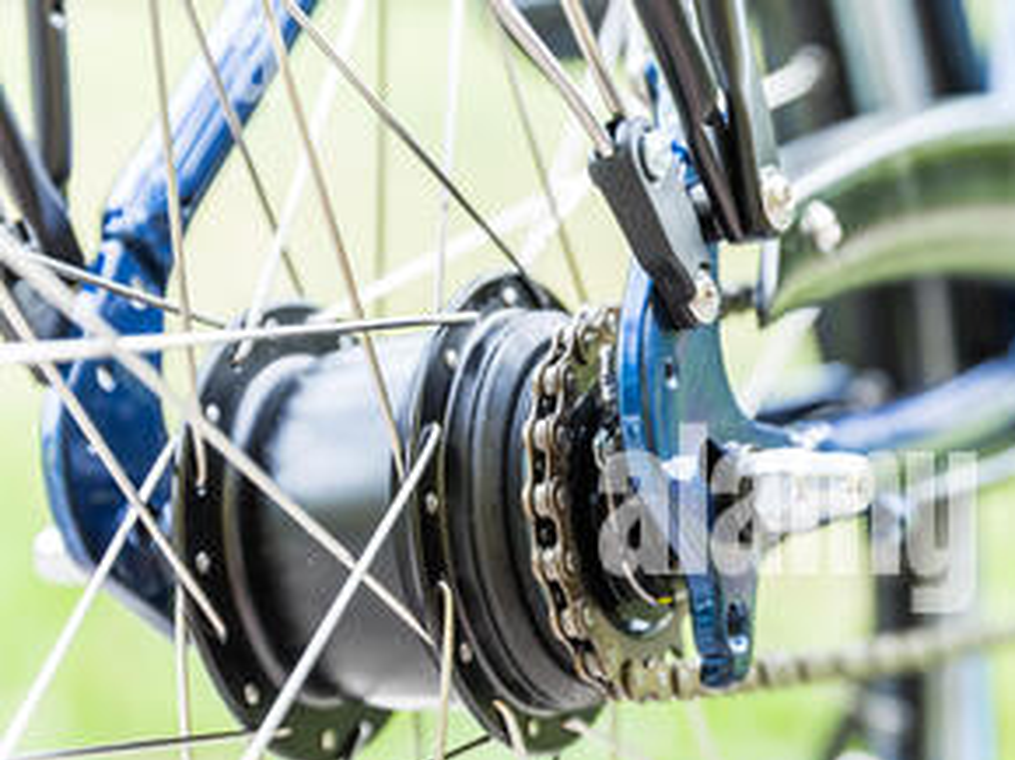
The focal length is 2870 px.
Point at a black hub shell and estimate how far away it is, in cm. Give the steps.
Pixel: (351, 502)
Edges: (365, 740), (383, 337)
Size in the image = sqrt((383 - 365)^2 + (740 - 337)^2) = 403 px
True size: about 9.4 cm
Distance from the camera = focal length * true size / size in the image = 2870 * 9.4 / 403 = 66.9 cm
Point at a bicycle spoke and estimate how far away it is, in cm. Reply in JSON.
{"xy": [274, 719], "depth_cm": 66.0}
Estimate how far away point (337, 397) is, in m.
0.671
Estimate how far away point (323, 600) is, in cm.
66.8
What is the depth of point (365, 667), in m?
0.674
